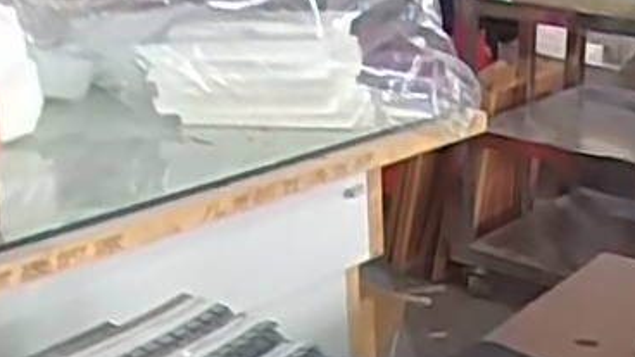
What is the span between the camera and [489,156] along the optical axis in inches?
95.97

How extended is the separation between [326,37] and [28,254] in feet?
1.086

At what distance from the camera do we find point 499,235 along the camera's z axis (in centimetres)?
266.9

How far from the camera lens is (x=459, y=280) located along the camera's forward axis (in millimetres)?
2682

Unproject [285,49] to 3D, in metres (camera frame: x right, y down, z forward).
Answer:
(-0.024, -0.104, 0.874)

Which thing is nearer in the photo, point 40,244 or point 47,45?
point 40,244

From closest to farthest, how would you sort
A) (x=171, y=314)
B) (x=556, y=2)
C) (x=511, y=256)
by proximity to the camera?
1. (x=171, y=314)
2. (x=556, y=2)
3. (x=511, y=256)

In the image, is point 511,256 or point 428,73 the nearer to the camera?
point 428,73

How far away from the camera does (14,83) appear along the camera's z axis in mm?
873

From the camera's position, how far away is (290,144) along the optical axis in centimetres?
88.9

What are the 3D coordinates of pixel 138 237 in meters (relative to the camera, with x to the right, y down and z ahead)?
(-0.115, 0.039, 0.713)

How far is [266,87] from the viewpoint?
0.879 meters

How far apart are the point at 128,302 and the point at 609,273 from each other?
48.8 centimetres

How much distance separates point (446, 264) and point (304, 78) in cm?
188.8

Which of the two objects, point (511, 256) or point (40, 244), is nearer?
point (40, 244)

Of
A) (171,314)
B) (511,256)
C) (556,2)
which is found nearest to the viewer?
(171,314)

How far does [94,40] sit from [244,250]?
0.781ft

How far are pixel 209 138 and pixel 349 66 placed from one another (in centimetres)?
13.2

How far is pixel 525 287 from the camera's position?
2579 mm

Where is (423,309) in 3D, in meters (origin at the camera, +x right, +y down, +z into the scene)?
(0.263, 0.327, 2.608)

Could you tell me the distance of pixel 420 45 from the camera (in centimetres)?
92.4

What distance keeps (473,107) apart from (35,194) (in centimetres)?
37.4

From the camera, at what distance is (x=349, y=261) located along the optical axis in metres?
1.028
